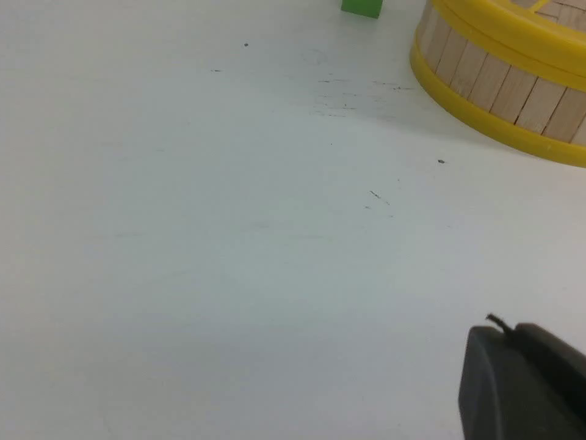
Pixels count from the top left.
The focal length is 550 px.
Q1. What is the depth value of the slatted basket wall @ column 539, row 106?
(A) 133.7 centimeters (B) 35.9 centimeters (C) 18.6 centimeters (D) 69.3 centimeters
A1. B

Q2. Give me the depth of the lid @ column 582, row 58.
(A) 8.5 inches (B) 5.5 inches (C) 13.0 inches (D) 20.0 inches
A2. C

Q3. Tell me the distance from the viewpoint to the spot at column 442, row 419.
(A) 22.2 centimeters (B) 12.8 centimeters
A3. A

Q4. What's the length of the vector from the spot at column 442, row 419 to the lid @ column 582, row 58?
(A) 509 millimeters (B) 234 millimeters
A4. B

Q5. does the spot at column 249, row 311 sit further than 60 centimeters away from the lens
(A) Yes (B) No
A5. B

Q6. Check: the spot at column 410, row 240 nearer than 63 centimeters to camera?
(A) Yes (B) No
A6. A

